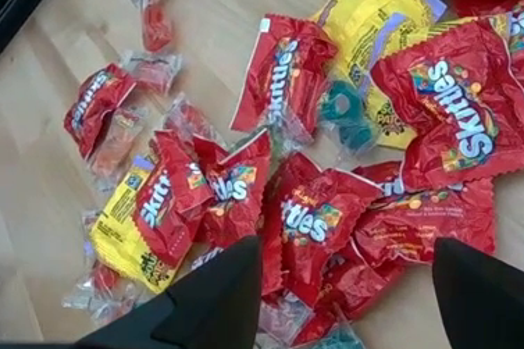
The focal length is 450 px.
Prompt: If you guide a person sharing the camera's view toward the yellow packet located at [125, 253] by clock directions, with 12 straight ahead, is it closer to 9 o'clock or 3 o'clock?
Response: 9 o'clock

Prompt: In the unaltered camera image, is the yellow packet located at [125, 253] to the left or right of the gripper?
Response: left

